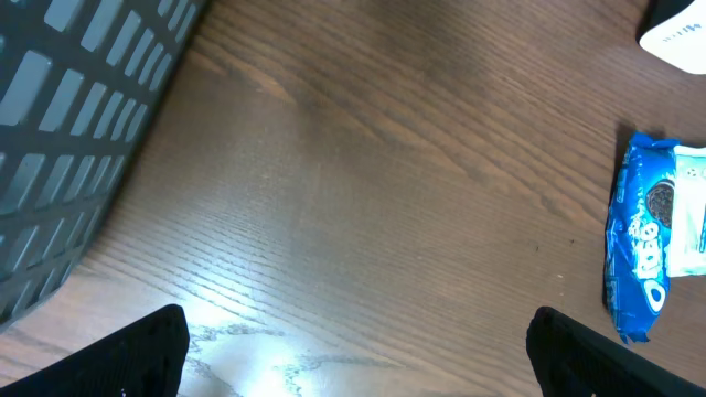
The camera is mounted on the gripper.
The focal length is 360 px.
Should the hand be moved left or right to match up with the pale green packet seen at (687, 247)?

To center on the pale green packet seen at (687, 247), the arm must translate right.

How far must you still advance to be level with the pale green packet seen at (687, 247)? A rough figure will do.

Along the tool axis, the pale green packet seen at (687, 247) sits beyond the tool tip by 0.22 m.

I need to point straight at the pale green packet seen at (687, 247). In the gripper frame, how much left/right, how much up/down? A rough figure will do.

The alignment correction needed for the pale green packet seen at (687, 247) in the gripper frame is 0.32 m to the right and 0.12 m down.

